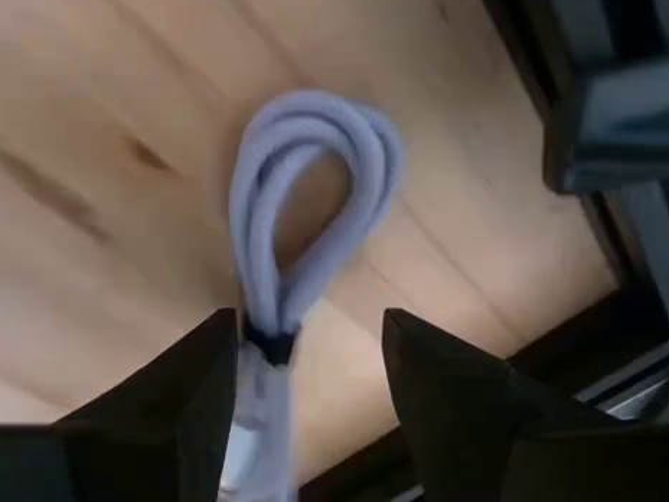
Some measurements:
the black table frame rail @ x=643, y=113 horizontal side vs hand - Right.
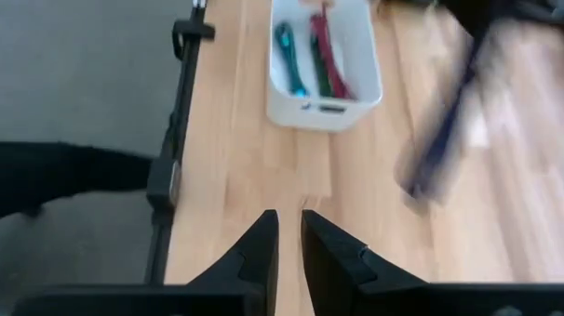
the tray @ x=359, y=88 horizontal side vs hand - Right.
